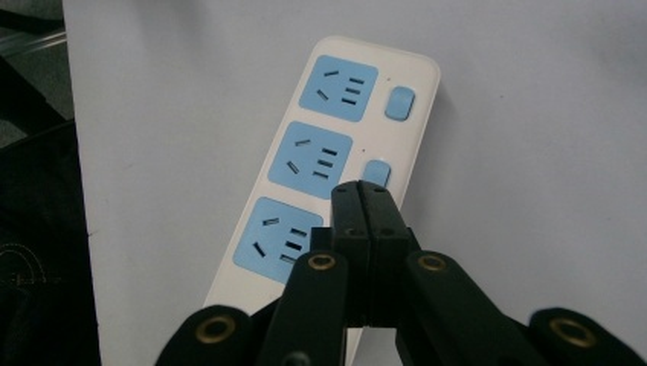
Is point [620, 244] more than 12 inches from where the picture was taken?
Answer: No.
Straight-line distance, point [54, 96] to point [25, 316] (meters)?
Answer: 1.053 meters.
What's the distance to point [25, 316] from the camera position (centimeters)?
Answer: 26.1 centimeters.
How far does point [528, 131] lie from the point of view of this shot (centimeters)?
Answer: 18.7 centimeters.
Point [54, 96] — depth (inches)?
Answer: 40.7 inches.
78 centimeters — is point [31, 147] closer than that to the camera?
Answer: Yes.
